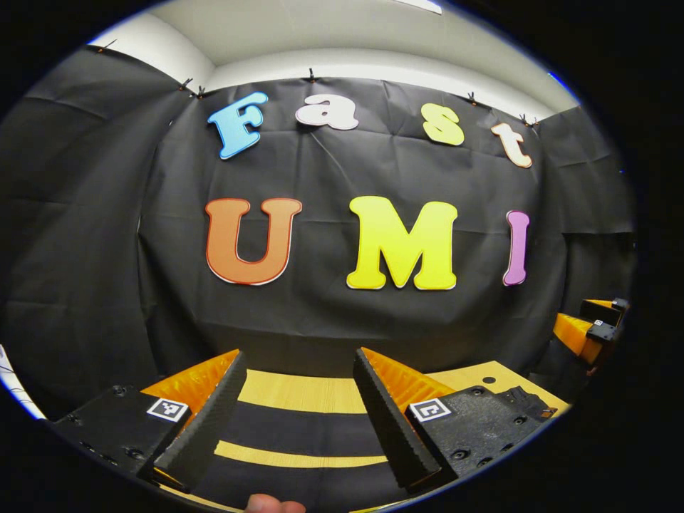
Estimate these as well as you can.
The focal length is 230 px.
How much distance separates the camera from the wooden table @ (307, 392)?
a: 35.6 centimeters b: 24.5 centimeters c: 51.8 centimeters d: 75.5 centimeters
Answer:
c
What is the depth value of the spot at (435, 386)?
a: 4.8 centimeters b: 33.9 centimeters c: 17.7 centimeters d: 9.2 centimeters
Answer:
d
Quick one: depth of the spot at (167, 368)?
a: 380.1 centimeters b: 204.8 centimeters c: 110.3 centimeters d: 59.4 centimeters
Answer:
d
Can you tell how far the spot at (323, 382) is from the camera?
a: 59.0 centimeters b: 37.7 centimeters
Answer:
a
Depth of the spot at (168, 359) from the viewer?
a: 493.1 centimeters b: 244.3 centimeters c: 60.0 centimeters d: 121.1 centimeters
Answer:
c
What's the depth to the spot at (159, 192)?
a: 13.2 centimeters b: 58.8 centimeters c: 27.9 centimeters d: 6.3 centimeters
Answer:
b
What's the 3D distance the wooden table @ (307, 392) to the spot at (167, 368)?
a: 59.0 centimeters b: 15.2 centimeters c: 30.0 centimeters
Answer:
a
